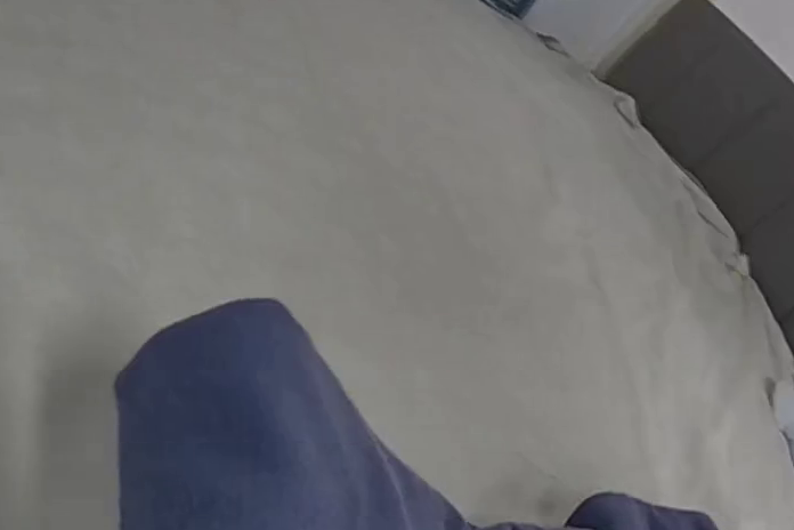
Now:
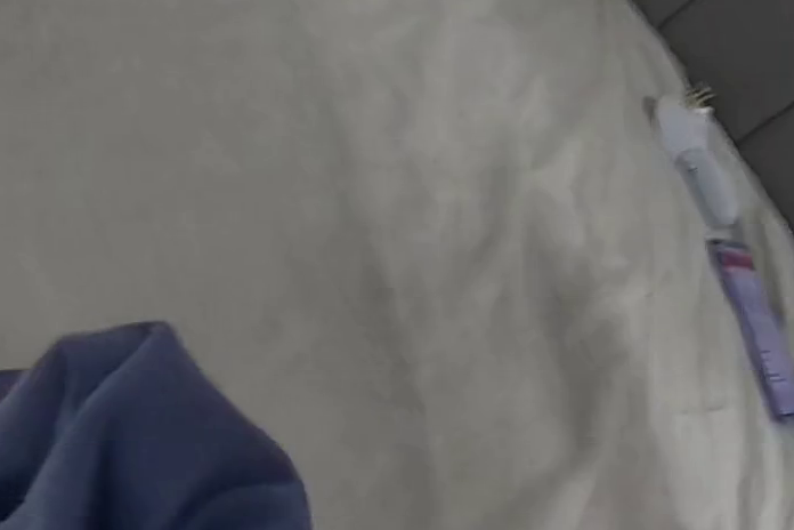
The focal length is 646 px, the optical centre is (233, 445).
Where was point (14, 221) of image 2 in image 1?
[528, 419]
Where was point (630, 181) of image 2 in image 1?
[757, 448]
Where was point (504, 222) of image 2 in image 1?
[699, 470]
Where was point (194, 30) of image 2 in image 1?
[570, 314]
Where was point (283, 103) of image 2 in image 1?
[611, 375]
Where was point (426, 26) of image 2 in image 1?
[660, 324]
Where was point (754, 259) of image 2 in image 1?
out of view
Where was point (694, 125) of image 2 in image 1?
out of view
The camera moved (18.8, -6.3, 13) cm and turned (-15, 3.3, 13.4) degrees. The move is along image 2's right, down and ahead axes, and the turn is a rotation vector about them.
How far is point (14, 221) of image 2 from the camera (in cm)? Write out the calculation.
In image 1: (528, 419)
Lens distortion: too large to triangulate
Depth ≈ 18.1 cm
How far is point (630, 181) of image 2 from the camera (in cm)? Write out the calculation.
In image 1: (757, 448)
Lens distortion: too large to triangulate
Depth ≈ 38.8 cm
